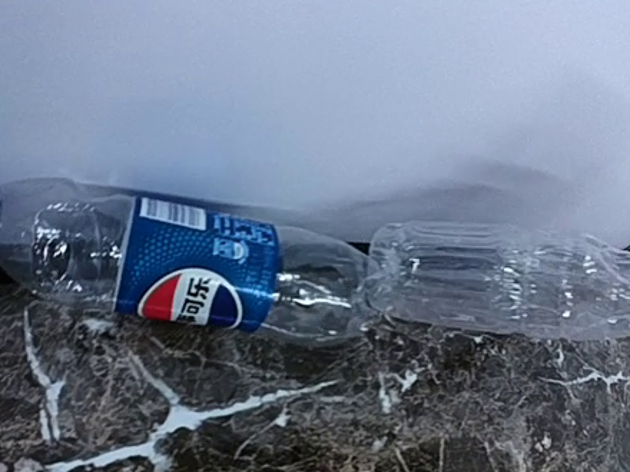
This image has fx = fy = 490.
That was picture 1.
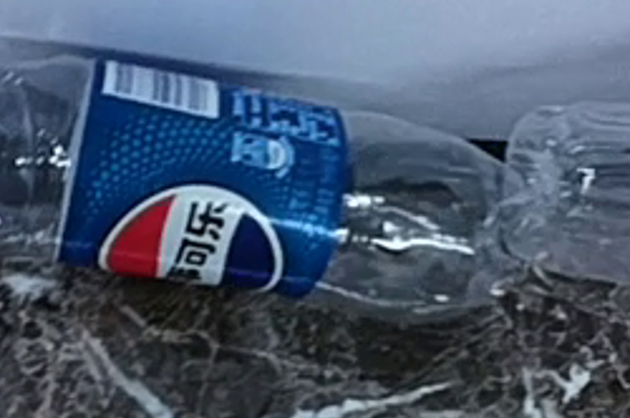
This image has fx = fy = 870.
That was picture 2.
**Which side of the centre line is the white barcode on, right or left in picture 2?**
left

